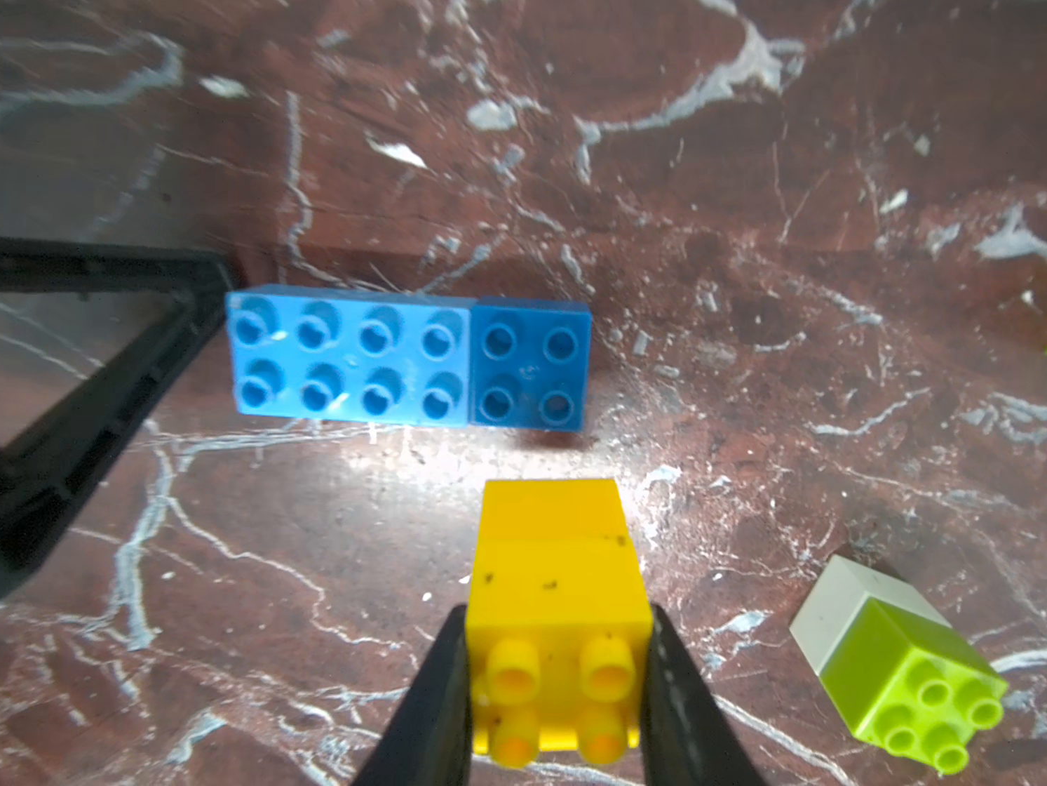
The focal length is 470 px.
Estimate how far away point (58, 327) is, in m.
0.14
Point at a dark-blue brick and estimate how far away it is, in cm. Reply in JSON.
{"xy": [530, 363], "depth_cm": 12.8}
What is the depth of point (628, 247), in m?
0.14
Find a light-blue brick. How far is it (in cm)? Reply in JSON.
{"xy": [351, 356], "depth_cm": 12.9}
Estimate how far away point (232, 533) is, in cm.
16.2
